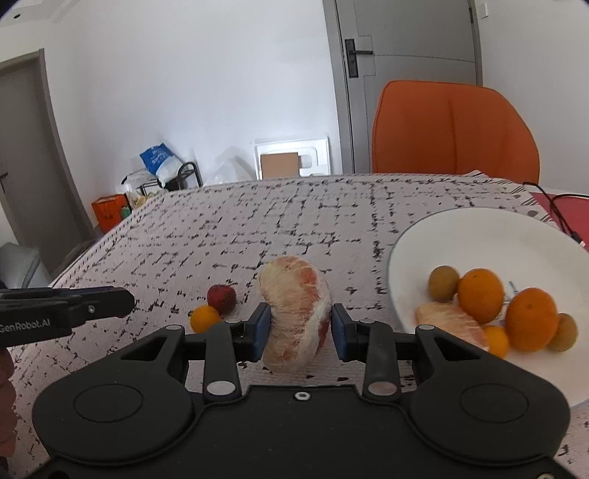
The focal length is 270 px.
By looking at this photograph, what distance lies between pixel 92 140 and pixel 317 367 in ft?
8.82

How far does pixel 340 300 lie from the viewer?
0.21 m

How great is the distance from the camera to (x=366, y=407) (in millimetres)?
51

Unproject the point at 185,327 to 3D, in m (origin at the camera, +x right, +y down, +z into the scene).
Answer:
(-0.099, 0.071, 0.210)

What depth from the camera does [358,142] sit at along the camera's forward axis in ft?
5.07

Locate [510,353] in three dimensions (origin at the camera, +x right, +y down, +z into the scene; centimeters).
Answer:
(13.9, 7.4, 13.4)

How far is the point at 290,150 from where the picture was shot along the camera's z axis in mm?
1637

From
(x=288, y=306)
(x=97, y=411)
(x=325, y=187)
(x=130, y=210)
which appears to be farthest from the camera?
(x=130, y=210)

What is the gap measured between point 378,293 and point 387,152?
0.44m

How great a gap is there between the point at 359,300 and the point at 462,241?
0.366 ft

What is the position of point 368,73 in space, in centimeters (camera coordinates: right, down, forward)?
(37.2, -95.3, 130.5)

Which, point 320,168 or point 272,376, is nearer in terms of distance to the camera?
point 272,376

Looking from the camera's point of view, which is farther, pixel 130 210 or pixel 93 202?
pixel 93 202

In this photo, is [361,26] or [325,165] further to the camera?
[325,165]

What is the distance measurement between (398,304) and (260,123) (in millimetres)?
1672

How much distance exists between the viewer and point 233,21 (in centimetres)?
122.6

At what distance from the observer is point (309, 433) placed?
44 millimetres

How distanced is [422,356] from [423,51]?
167.9 centimetres

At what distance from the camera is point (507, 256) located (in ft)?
0.67

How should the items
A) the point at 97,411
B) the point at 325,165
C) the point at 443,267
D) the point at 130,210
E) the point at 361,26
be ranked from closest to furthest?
1. the point at 97,411
2. the point at 443,267
3. the point at 361,26
4. the point at 325,165
5. the point at 130,210

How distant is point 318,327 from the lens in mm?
125

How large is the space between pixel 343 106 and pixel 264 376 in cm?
157.2

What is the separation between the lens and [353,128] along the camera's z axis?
150.7 centimetres
